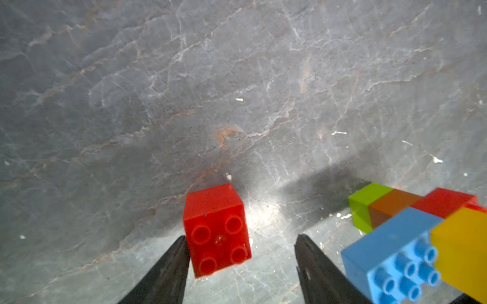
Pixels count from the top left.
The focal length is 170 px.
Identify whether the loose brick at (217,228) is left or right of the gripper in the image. left
